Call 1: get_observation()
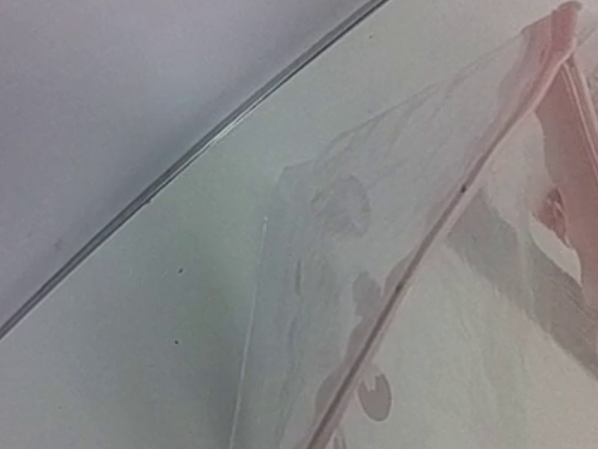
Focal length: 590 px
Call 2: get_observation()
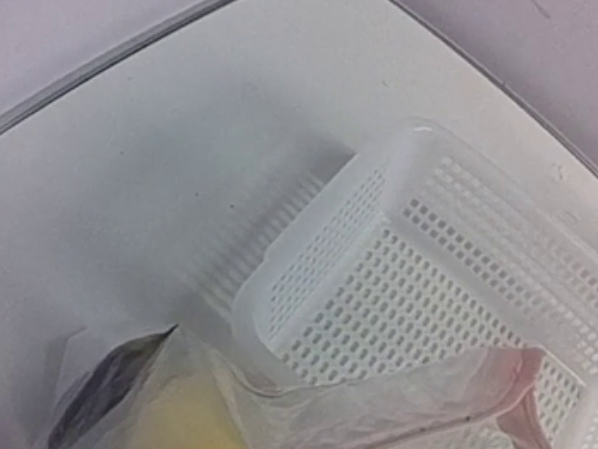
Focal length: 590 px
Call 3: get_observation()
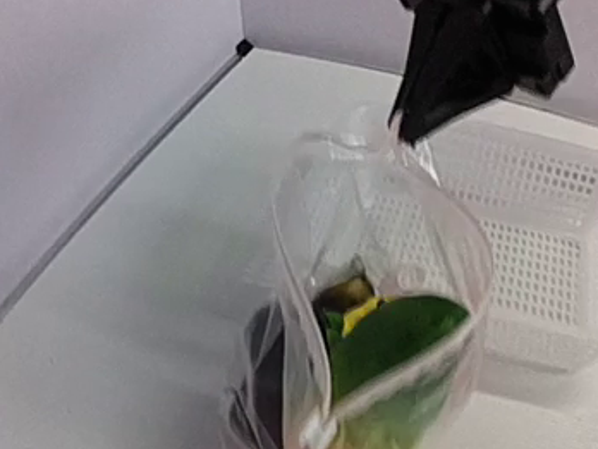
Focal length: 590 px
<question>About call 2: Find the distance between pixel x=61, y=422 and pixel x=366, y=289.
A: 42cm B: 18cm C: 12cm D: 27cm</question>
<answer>D</answer>
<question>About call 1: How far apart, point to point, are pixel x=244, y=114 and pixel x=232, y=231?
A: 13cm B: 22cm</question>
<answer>A</answer>
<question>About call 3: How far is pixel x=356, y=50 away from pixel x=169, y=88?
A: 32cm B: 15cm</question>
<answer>A</answer>
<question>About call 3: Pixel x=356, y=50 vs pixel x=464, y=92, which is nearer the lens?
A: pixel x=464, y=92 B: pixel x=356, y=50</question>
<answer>A</answer>
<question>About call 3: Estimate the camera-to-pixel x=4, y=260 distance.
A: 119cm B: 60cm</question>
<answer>B</answer>
